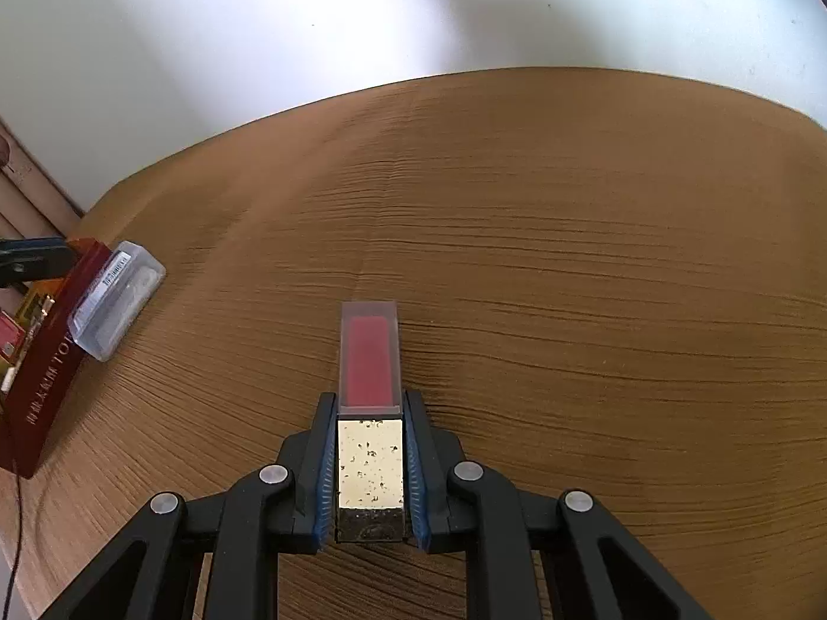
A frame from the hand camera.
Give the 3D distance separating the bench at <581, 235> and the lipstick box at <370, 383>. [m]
0.128 m.
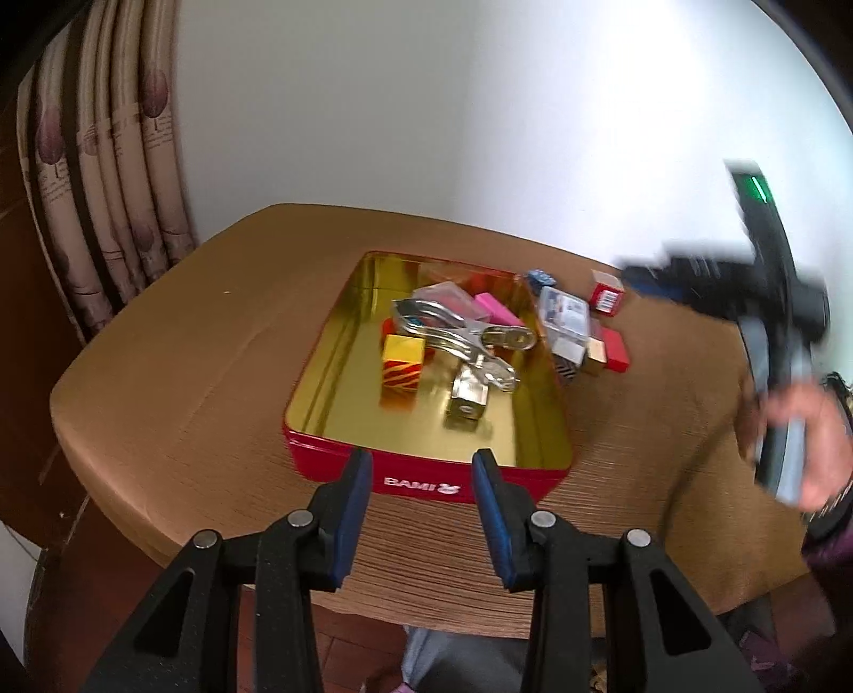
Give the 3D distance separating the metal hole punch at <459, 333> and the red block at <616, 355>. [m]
0.187 m.
